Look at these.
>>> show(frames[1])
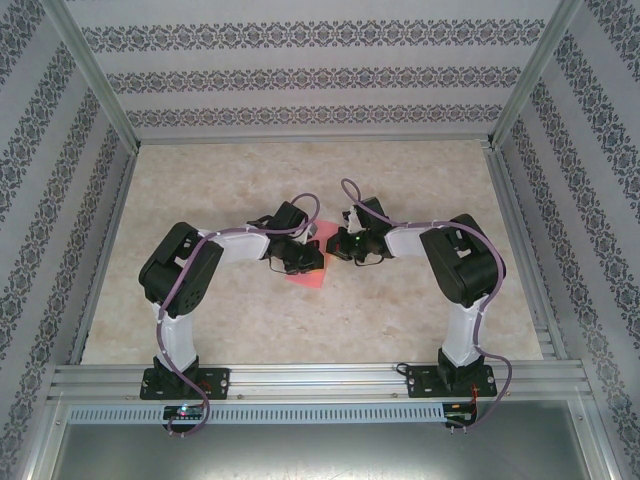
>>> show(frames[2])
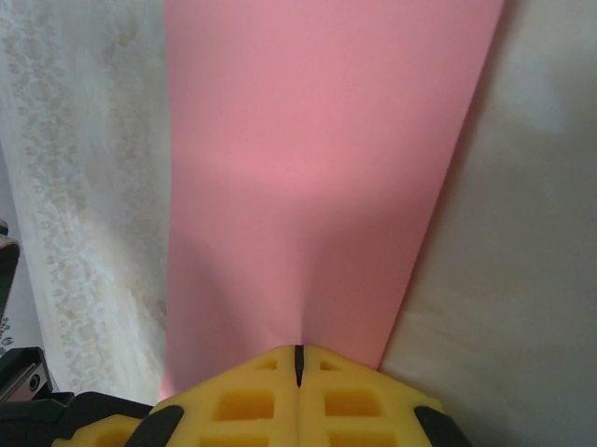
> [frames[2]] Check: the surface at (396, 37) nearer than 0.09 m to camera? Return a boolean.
true
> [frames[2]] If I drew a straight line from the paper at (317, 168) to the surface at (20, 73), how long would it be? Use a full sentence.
From the paper at (317, 168) to the surface at (20, 73) it is 0.352 m.
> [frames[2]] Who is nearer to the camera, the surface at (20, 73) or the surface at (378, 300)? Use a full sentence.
From the camera's viewpoint, the closer of the surface at (20, 73) and the surface at (378, 300) is the surface at (378, 300).
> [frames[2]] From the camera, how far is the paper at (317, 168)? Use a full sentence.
The range from the camera to the paper at (317, 168) is 0.082 m.
